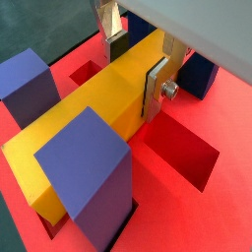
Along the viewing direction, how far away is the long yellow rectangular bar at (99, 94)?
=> Roughly 11.5 centimeters from the viewpoint.
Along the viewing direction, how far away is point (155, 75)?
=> Roughly 10.4 centimeters from the viewpoint.
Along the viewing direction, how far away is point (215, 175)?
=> Roughly 11.5 centimeters from the viewpoint.
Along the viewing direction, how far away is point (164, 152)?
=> Roughly 17.3 centimeters from the viewpoint.
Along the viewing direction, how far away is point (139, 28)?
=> Roughly 16.6 centimeters from the viewpoint.
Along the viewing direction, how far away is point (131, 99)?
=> Roughly 11.3 centimeters from the viewpoint.
